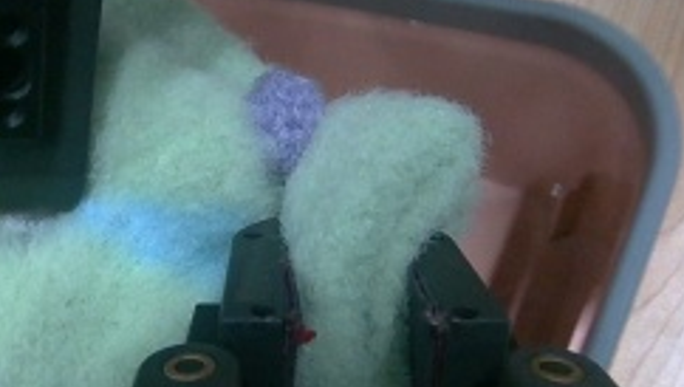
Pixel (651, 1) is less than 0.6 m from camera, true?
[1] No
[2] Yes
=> 2
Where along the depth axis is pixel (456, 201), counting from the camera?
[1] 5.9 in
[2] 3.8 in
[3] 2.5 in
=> 2
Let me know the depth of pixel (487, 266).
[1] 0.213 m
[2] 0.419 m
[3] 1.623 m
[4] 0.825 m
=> 1
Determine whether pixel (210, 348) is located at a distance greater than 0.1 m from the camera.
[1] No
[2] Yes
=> 1
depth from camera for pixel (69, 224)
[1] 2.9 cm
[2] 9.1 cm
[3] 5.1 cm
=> 2
